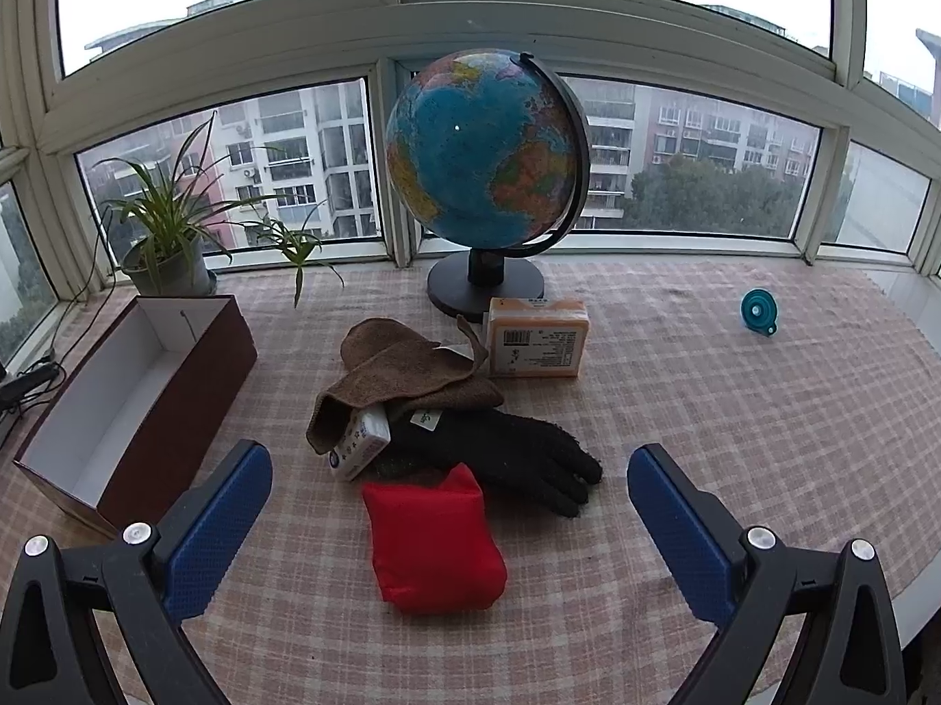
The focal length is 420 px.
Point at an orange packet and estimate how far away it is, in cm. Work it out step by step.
Location: (535, 347)
Edges: (485, 337), (585, 340)
Apparent size = sqrt((585 - 485)**2 + (340 - 337)**2) = 100 px
Actual size ~ 11.1 cm
Distance from the camera = focal length * actual size / apparent size = 420 * 11.1 / 100 = 46.6 cm
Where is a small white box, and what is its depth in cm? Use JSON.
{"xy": [361, 446], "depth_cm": 35.7}
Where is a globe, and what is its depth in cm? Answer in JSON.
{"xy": [487, 155], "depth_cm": 38.3}
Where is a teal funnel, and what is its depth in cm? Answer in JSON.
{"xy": [758, 313], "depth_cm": 53.6}
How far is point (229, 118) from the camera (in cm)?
56.6
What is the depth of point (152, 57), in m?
0.437
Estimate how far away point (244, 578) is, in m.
0.296
